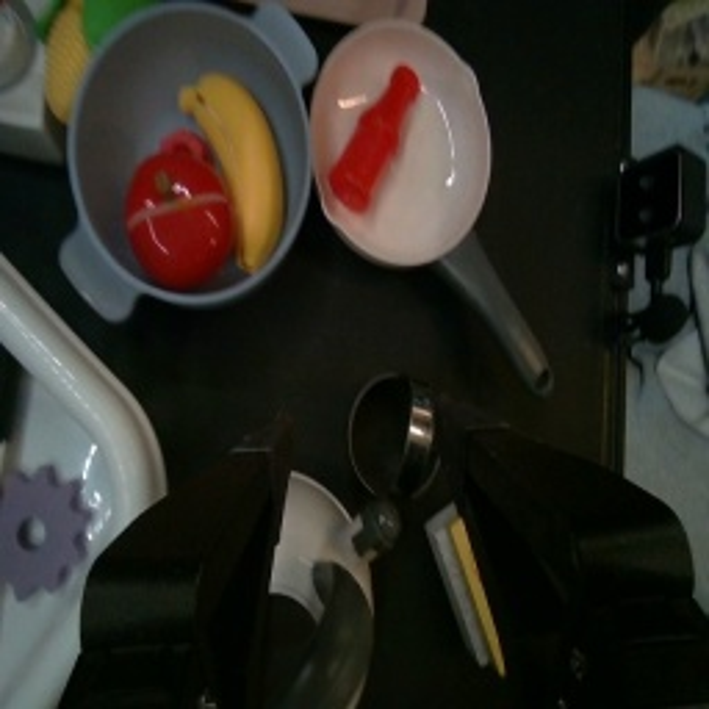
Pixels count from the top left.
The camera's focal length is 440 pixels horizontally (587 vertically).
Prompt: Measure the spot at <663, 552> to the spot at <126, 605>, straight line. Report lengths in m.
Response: 0.088 m

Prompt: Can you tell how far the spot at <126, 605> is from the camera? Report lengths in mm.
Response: 68 mm

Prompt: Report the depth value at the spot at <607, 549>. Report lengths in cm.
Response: 7.1 cm

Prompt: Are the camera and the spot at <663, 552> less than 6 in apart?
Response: yes

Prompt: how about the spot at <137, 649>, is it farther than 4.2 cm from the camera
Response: yes

